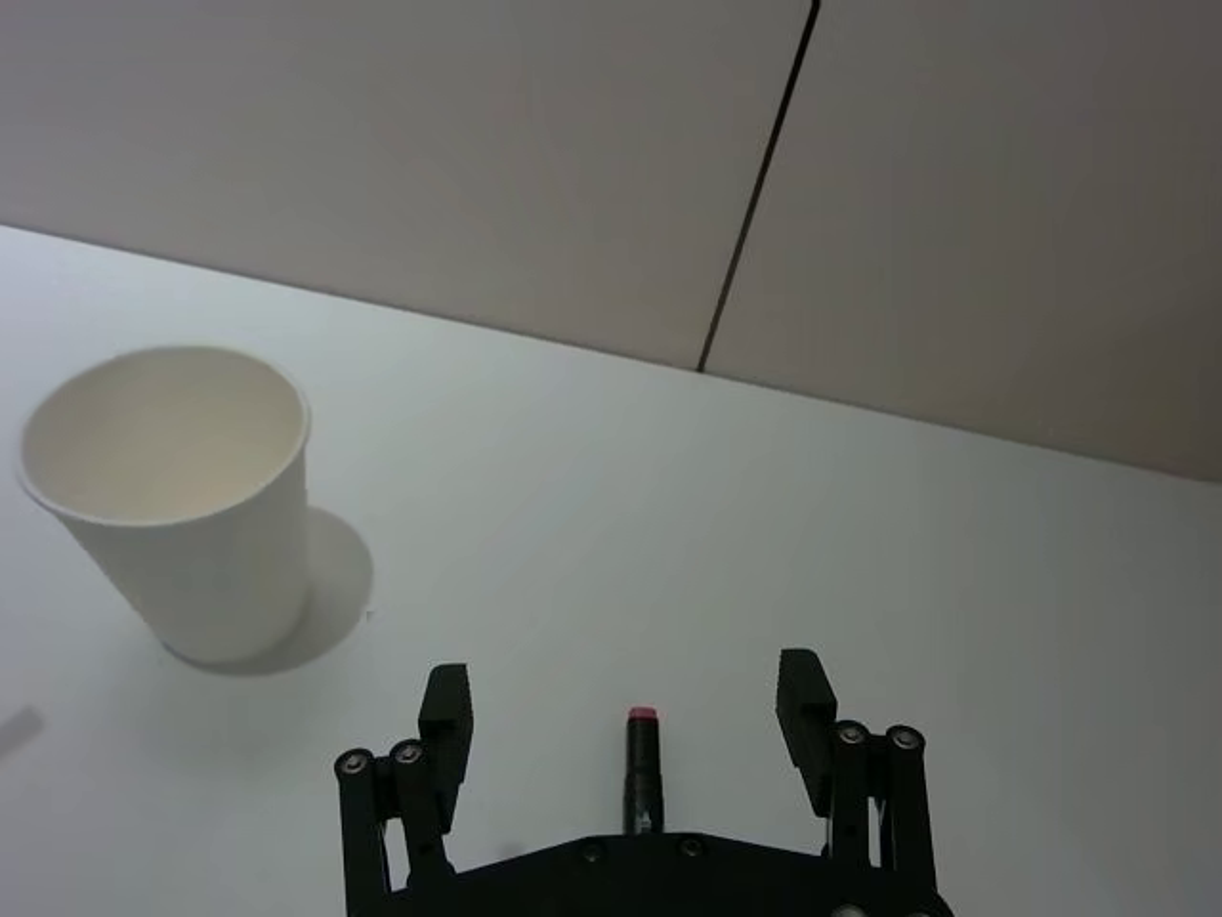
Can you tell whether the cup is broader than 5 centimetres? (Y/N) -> Y
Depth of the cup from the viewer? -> ~29.9 centimetres
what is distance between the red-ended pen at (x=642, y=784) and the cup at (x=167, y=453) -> ~23.1 centimetres
